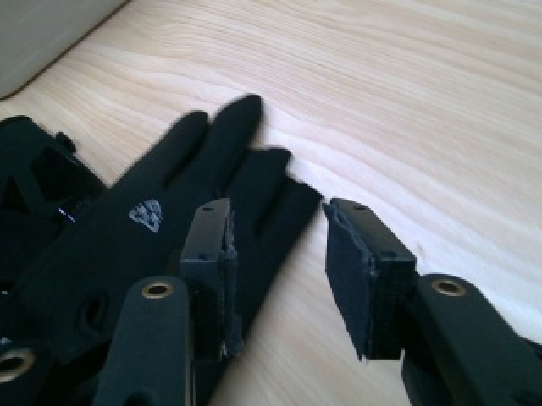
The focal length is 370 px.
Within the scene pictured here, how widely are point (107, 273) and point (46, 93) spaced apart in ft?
0.611

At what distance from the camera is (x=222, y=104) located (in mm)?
239

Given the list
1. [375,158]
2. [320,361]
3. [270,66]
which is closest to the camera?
[320,361]

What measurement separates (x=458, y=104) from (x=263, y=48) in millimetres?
131

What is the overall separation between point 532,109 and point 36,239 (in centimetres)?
27.9

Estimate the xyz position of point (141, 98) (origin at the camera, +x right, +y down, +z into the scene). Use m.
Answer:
(-0.091, -0.073, 0.253)

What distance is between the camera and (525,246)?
173 mm

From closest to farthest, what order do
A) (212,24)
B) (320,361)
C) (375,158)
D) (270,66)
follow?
(320,361), (375,158), (270,66), (212,24)

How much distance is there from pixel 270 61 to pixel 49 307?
0.647ft

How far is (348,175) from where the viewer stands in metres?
0.202

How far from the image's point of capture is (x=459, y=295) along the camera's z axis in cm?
6.9

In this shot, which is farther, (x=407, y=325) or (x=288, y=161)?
(x=288, y=161)

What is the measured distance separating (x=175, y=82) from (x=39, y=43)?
0.386 feet

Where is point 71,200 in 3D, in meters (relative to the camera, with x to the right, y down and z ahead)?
(-0.114, -0.001, 0.202)

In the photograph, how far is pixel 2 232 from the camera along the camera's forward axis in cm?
19.9

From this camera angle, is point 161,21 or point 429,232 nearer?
point 429,232

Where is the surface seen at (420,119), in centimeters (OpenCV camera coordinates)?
(8.4, -4.7, 21.3)

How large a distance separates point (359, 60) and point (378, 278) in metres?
0.202

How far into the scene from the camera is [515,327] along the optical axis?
0.158 meters

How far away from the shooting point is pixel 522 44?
0.228 meters

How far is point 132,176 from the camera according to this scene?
0.617 feet

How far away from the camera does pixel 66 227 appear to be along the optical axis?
0.583 feet
